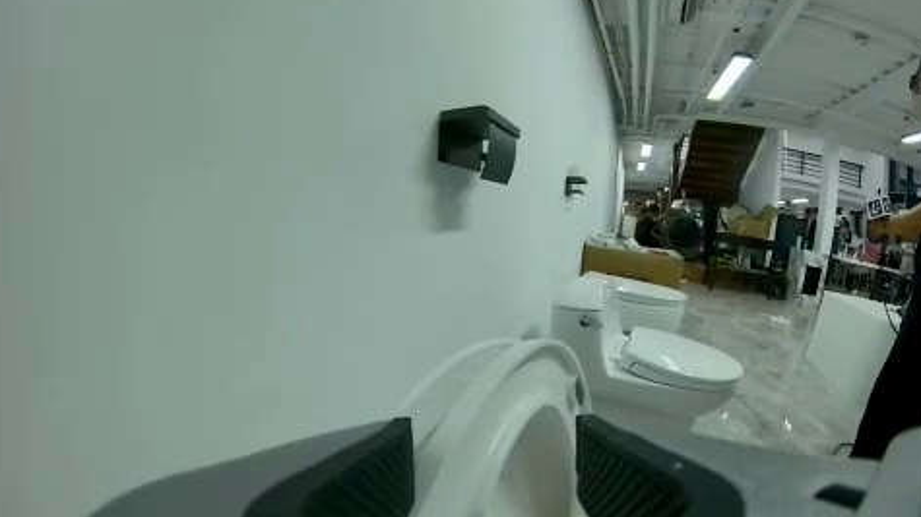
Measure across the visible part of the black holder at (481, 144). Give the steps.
True size ≈ 11.9 cm
Opposite edges: (469, 170), (485, 106)
Size in the image = √((485 - 469)² + (170 - 106)²) = 66 px
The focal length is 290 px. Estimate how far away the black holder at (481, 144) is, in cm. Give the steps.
Distance from the camera = focal length · true size / size in the image = 290 · 11.9 / 66 = 52.3 cm
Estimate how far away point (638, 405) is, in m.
0.943
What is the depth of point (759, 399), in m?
1.334
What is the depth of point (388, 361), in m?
0.497
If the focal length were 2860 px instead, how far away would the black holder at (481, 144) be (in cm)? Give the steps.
Distance from the camera = focal length · true size / size in the image = 2860 · 11.9 / 66 = 515.7 cm
